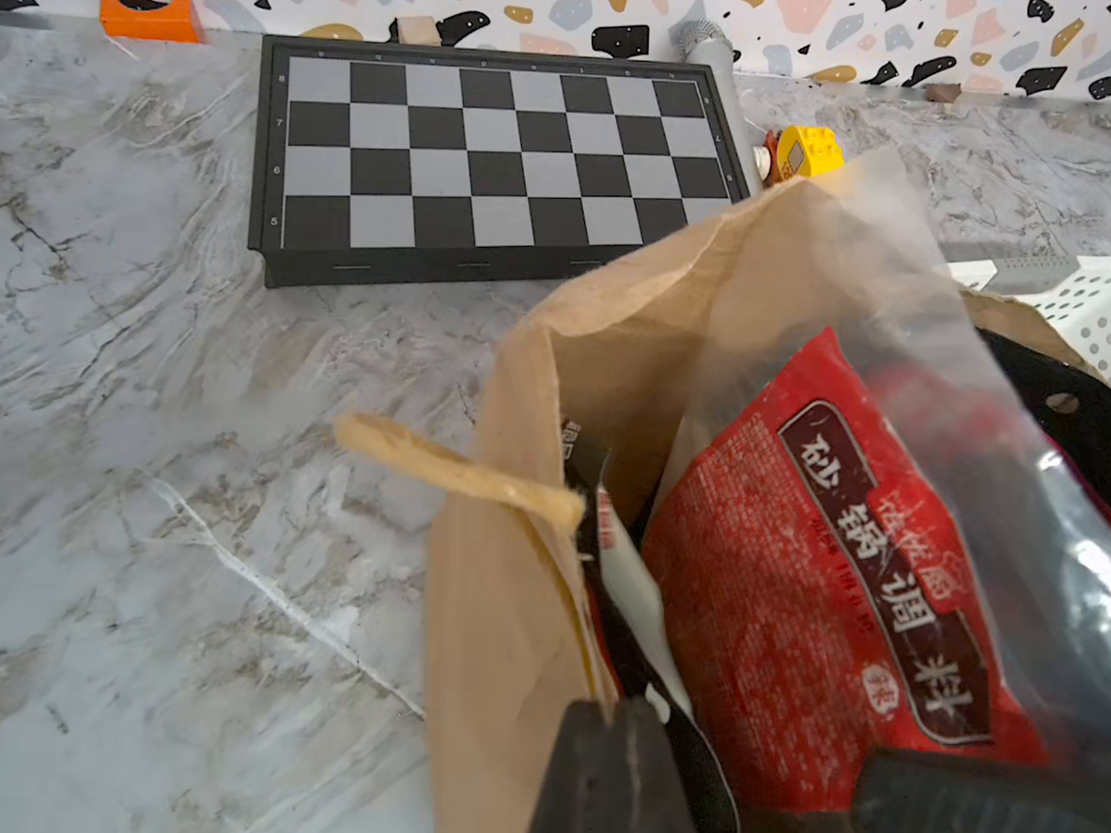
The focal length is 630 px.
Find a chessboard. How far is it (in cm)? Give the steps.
Position in the image: (442, 162)
Opposite edges: (255, 160), (747, 186)
Size in pixels = √((747 − 255)² + (186 − 160)²) = 493 px
Real size ≈ 34.9 cm
Distance = focal length × real size ÷ size in pixels = 630 × 34.9 ÷ 493 = 44.6 cm
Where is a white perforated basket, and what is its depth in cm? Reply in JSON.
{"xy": [1106, 308], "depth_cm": 51.9}
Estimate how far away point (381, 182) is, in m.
0.423
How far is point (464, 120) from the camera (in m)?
0.462
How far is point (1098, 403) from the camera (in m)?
0.190
